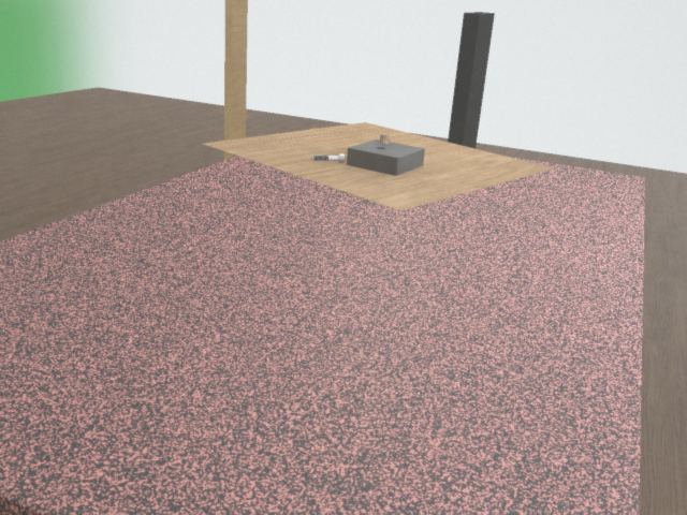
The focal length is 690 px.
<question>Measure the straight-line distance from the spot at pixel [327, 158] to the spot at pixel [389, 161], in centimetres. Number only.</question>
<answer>9.8</answer>
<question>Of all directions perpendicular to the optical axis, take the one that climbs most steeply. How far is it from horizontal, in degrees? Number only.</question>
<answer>68</answer>
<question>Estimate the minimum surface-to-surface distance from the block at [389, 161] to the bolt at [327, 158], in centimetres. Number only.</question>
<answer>0.8</answer>
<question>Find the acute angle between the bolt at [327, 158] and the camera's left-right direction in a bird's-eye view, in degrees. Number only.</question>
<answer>13</answer>
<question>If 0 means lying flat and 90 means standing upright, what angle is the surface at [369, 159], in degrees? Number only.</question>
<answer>90</answer>
